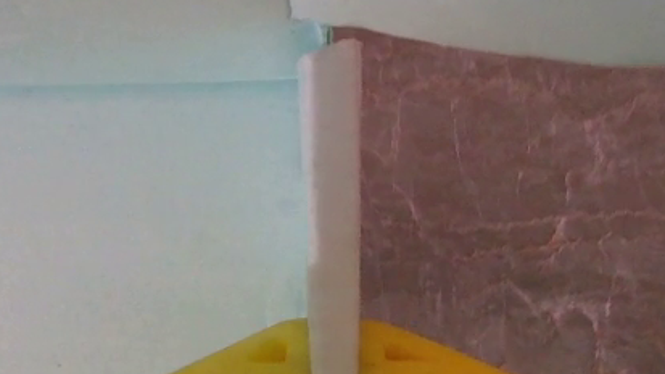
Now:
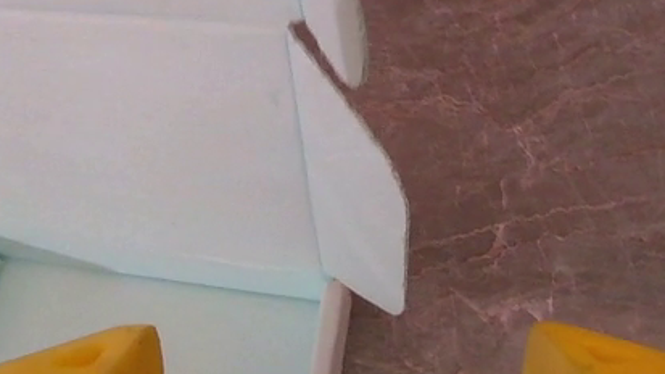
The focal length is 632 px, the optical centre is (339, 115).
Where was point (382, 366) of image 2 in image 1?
hidden
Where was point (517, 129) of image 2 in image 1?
[588, 124]
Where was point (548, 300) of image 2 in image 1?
[606, 304]
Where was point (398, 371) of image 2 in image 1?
hidden
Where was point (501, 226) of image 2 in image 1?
[562, 220]
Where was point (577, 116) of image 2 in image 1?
[652, 121]
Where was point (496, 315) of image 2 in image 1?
[549, 311]
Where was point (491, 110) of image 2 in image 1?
[562, 101]
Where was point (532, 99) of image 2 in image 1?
[606, 96]
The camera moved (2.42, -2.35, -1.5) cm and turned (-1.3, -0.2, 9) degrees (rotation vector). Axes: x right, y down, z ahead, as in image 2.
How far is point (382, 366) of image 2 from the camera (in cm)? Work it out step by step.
In image 1: hidden, so can't triangulate
Depth: about 22.7 cm
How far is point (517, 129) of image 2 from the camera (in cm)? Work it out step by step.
In image 1: (588, 124)
Lens distortion: small
Without the rotation = (588, 124) rotated by (1.3, 0.2, -9) degrees = (588, 70)
Disparity in x = 588 - 517 = 71 px
Pixels from centre = 588 - 339 = 249 px
Depth = (focal length * move right - pixels from centre * move ahead) / disparity = (632 * 2.42 - 249 * (-1.5)) / 71 = (1529.44 - (-373.5)) / 71 = 1902.94 / 71 = 26.8 cm
